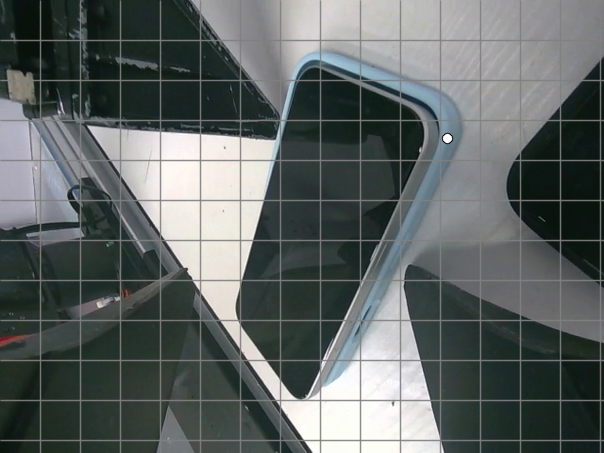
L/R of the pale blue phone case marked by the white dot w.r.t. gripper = right
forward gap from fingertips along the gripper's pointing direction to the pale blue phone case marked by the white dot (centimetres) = 2.5
